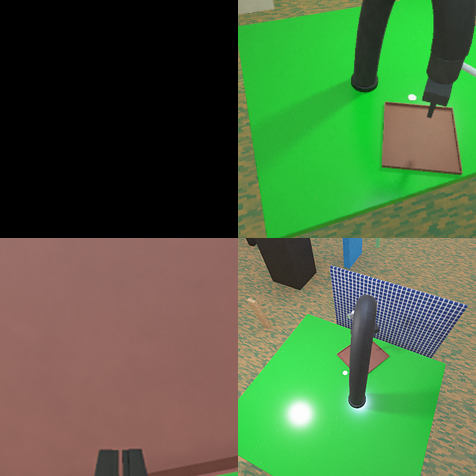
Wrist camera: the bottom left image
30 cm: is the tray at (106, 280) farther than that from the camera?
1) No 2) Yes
1) No
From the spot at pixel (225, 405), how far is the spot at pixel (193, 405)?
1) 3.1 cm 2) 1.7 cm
2) 1.7 cm
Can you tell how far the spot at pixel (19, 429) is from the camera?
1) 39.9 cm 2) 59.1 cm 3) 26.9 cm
3) 26.9 cm
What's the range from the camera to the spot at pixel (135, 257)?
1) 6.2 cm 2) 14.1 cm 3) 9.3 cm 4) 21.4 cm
4) 21.4 cm
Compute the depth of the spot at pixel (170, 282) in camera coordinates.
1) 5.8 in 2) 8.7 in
2) 8.7 in
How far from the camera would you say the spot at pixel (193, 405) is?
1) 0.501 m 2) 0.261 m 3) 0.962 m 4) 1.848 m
2) 0.261 m
